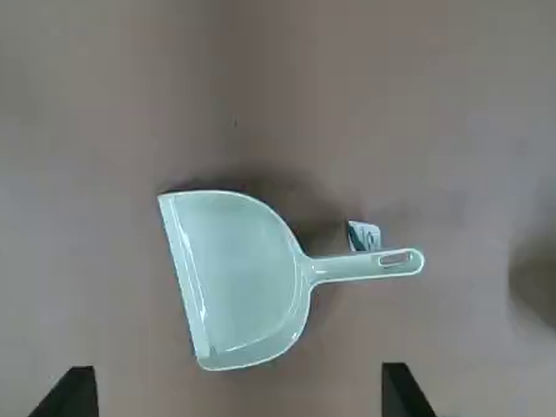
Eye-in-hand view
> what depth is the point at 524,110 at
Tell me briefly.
The point at 524,110 appears at a camera distance of 56.6 cm.
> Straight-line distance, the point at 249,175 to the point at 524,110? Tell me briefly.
The distance separating the point at 249,175 and the point at 524,110 is roughly 33.3 cm.
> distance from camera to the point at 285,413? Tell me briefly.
Seen from the camera, the point at 285,413 lies at a depth of 64.8 cm.
